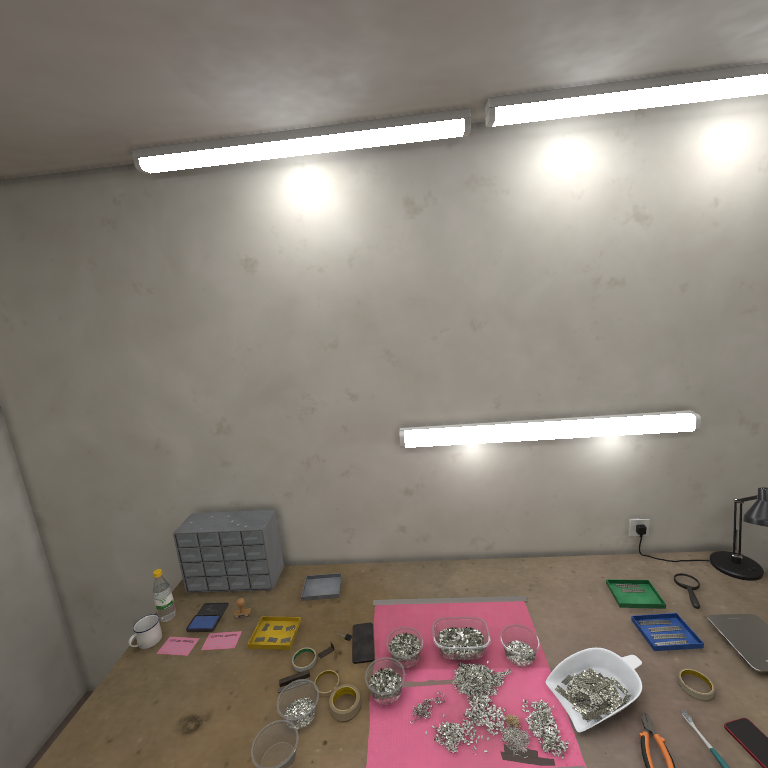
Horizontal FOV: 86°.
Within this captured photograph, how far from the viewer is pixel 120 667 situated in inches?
57.27

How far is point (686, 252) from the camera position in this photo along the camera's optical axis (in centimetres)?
153.7

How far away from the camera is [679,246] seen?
1.53 m

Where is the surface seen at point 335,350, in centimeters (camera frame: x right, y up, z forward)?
(-20.4, 14.1, 170.7)

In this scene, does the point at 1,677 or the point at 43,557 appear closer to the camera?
the point at 1,677

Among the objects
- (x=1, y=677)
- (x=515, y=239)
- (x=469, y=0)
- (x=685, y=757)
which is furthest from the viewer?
(x=1, y=677)

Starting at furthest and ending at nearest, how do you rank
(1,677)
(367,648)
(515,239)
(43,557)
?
(43,557), (1,677), (515,239), (367,648)

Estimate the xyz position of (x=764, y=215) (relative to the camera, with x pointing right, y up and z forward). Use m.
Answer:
(1.399, 0.619, 1.492)

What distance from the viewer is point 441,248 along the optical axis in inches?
62.56

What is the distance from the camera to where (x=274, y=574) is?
180.4 centimetres

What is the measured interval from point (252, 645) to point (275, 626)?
0.358ft

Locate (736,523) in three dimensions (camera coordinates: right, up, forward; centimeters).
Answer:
(153.3, -60.7, 176.5)

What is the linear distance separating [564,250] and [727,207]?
1.934 ft

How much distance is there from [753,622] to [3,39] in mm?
2616

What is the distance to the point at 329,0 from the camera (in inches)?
31.88

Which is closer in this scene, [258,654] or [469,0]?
[469,0]

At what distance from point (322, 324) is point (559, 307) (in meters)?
0.96

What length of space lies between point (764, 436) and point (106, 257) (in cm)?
281.6

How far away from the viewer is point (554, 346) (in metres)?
1.65

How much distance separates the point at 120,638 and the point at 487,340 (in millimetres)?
2393

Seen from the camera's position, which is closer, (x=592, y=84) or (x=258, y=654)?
(x=592, y=84)

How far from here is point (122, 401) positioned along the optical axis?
71.66 inches

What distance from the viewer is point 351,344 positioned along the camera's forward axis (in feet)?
5.57
